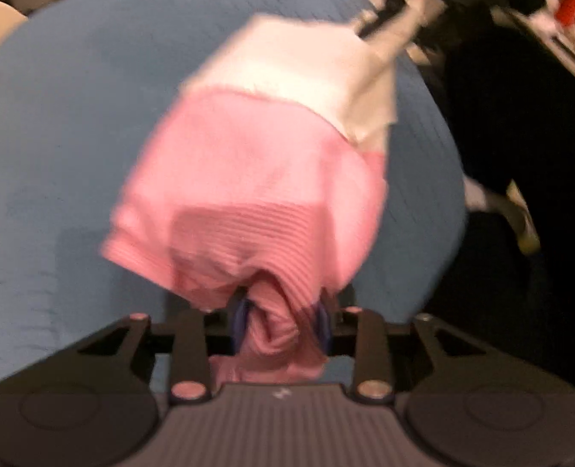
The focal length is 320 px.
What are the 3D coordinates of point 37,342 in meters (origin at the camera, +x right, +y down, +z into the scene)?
(-0.192, 0.086, 0.175)

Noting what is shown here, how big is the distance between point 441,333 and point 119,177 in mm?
251

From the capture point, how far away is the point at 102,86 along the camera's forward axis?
28.7cm

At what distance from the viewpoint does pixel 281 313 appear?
11.9cm

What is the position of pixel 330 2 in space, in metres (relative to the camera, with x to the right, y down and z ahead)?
(0.063, -0.334, 0.364)

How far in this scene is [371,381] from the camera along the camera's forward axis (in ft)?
0.211

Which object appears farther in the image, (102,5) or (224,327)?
(102,5)

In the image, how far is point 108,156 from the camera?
0.800 ft

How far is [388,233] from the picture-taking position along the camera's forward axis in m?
0.225

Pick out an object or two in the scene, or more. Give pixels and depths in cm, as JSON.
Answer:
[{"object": "blue quilted cushion", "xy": [74, 132], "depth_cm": 25.9}]

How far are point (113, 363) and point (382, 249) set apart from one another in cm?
19.2

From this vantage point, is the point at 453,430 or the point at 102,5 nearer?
the point at 453,430

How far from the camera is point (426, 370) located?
0.070m

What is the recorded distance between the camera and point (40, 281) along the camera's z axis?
0.639ft

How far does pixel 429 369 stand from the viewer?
0.069m

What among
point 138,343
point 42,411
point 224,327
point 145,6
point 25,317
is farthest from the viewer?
point 145,6
